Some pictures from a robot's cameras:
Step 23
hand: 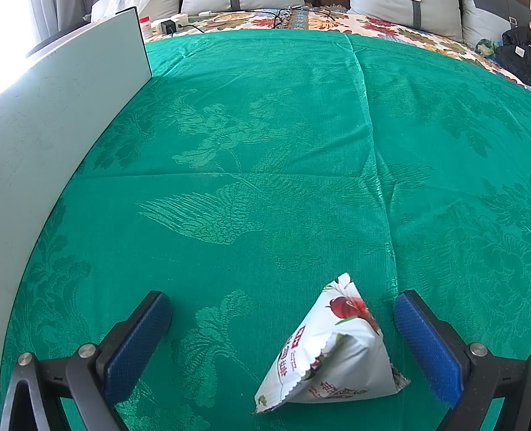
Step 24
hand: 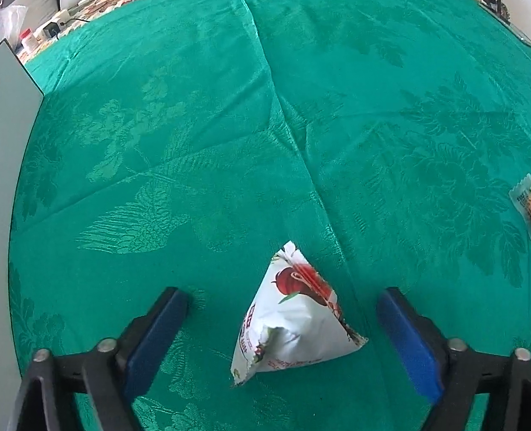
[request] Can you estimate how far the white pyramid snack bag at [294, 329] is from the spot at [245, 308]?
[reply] ~4.8 centimeters
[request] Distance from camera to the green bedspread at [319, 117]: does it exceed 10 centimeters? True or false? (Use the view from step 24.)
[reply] True
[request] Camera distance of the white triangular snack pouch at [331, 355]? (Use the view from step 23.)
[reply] ~6.7 centimeters
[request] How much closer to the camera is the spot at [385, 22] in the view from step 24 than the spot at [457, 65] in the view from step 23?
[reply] 10.8 centimeters
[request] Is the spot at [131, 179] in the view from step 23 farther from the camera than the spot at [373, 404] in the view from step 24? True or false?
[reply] True
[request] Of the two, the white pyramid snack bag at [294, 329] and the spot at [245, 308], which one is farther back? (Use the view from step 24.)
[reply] The spot at [245, 308]
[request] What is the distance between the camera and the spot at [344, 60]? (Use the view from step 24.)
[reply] ~17.9 centimeters
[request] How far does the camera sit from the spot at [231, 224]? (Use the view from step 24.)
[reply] ~13.2 centimeters
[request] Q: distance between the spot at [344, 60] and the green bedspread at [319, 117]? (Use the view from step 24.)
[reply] ~7.3 centimeters
